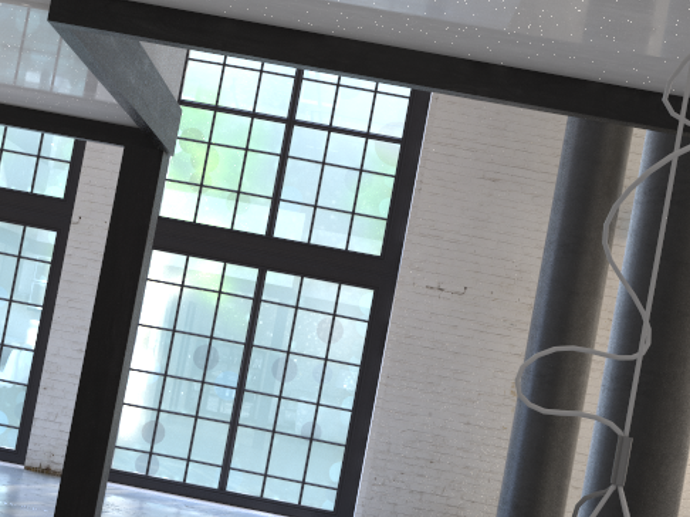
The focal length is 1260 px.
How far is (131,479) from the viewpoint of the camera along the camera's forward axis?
37.7 feet

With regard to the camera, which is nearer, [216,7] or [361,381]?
[216,7]

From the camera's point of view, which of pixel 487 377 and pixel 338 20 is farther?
pixel 487 377

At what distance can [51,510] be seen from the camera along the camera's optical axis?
9.26 meters

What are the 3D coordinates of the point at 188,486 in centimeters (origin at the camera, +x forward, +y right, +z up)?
(1150, -145, -210)

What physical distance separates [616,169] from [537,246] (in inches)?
59.6

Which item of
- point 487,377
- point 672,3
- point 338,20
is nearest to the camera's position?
point 672,3

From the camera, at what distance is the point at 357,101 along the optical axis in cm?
1185

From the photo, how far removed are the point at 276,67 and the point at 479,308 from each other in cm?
295

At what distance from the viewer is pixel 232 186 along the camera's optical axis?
38.6 ft

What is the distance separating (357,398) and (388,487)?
877 mm

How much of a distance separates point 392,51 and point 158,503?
8236mm

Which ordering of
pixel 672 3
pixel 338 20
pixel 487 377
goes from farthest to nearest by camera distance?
pixel 487 377
pixel 338 20
pixel 672 3

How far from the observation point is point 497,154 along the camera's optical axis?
11.5 m

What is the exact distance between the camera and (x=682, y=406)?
6.86 m

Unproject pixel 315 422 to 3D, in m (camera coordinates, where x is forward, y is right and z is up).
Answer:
(11.61, -0.27, -1.52)

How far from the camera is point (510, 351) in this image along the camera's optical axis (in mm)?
11358

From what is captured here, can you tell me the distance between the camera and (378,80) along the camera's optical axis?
3094mm

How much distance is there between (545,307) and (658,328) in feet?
10.4

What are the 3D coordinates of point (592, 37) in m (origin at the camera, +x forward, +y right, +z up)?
(2.72, 0.52, 0.47)

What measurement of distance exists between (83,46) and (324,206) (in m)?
8.48

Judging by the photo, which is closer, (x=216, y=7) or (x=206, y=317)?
(x=216, y=7)

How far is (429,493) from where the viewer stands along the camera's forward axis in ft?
36.9
